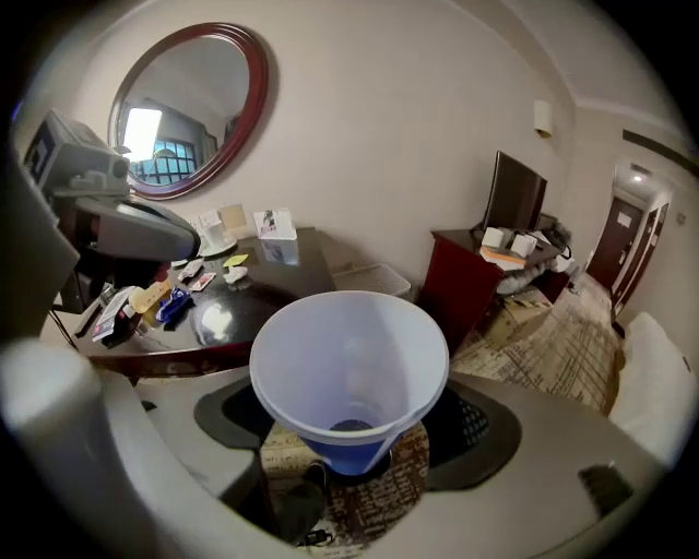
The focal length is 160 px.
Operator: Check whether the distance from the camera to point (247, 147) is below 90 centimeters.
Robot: Yes.
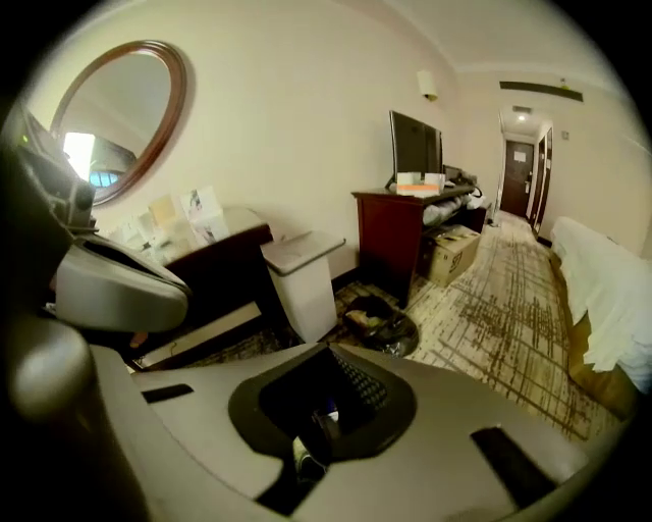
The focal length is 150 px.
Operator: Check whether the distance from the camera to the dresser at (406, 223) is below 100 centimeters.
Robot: Yes.
